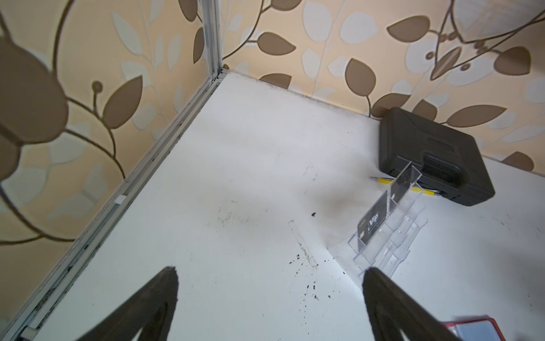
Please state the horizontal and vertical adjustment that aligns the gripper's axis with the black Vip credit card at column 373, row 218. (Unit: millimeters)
right by 155; down by 105
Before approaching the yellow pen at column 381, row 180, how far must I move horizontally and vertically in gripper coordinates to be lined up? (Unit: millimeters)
right by 261; down by 137
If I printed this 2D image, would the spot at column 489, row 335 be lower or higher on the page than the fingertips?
lower
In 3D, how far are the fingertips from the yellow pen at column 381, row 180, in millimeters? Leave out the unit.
443
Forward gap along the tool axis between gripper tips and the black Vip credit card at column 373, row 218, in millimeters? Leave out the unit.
165
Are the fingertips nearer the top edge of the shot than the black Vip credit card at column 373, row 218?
no
